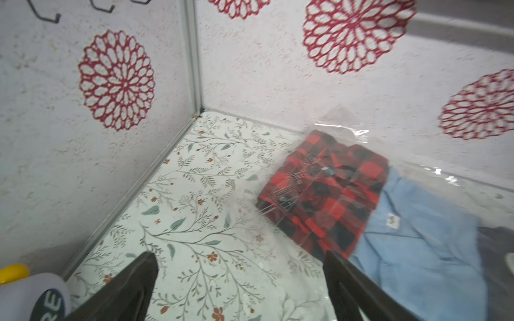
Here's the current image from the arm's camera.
the red plaid shirt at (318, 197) offset from the fingertips along pointing direction ... 9 inches
the red plaid shirt left or right of hand ... right
